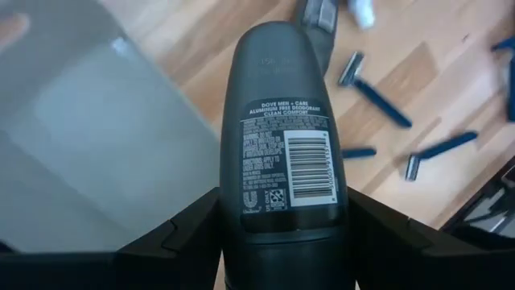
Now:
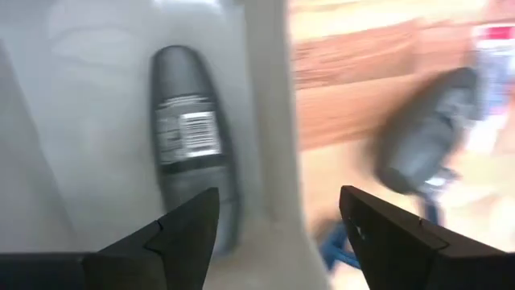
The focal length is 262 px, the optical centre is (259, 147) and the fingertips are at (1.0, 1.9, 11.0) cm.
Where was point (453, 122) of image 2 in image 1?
[325, 26]
